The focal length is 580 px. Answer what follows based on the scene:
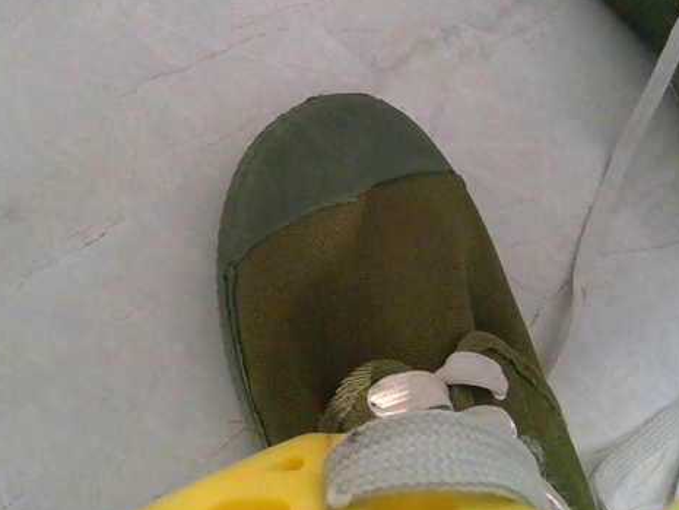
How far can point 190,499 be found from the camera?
7.0 centimetres

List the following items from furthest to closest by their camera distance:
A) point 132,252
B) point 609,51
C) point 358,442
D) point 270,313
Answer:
point 609,51, point 132,252, point 270,313, point 358,442

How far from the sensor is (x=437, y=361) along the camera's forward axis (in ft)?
0.546

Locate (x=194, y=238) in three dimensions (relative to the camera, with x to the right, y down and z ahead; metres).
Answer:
(-0.051, -0.006, 0.201)

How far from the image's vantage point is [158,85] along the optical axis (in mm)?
210

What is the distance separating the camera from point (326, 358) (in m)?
0.169

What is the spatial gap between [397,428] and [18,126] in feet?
0.586

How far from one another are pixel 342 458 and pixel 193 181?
0.152 m

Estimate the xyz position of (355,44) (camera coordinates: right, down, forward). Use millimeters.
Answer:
(7, -90, 245)

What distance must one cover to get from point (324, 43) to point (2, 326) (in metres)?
0.162

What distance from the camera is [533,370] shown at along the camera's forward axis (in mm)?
179

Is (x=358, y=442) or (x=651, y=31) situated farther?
(x=651, y=31)

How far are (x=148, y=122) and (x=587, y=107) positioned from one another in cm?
20.9

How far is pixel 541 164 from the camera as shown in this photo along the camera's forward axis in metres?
0.265

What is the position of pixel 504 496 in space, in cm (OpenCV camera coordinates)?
(2.0, 2.9, 7.0)

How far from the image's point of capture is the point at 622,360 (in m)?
0.253

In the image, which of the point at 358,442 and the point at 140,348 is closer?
the point at 358,442

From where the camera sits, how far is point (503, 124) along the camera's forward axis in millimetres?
263

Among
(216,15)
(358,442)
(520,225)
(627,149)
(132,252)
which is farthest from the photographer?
(627,149)

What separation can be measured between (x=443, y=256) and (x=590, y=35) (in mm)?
190

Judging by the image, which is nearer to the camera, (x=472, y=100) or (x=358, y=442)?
(x=358, y=442)

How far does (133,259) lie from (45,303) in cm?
3.0

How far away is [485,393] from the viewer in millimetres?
159
